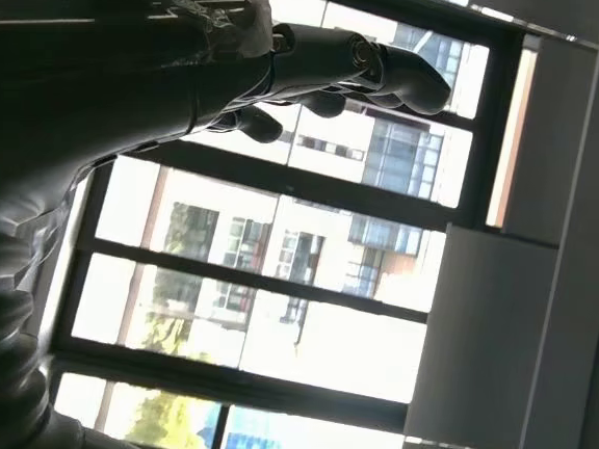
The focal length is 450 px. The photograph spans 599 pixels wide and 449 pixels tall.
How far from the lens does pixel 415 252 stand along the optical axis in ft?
8.161

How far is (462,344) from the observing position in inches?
81.20

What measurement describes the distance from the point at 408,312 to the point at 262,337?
0.812 meters

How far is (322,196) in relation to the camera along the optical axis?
8.002ft

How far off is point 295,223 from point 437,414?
119.1cm

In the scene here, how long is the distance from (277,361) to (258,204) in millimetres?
866

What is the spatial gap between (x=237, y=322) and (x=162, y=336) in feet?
1.347

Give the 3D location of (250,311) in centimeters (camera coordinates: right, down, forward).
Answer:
(-26.7, 47.5, 248.7)

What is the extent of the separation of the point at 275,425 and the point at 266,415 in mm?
69

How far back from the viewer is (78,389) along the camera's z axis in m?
2.454

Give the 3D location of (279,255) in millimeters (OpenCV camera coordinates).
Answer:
(-108, 168, 2491)

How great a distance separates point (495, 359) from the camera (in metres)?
2.051

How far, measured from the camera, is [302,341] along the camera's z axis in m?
2.469

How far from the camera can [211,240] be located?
8.182ft

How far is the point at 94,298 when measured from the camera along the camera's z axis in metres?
2.497

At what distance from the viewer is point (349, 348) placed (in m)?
2.458

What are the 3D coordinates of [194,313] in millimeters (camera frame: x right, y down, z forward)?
(-566, 485, 2493)

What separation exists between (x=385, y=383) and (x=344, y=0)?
2.191 meters
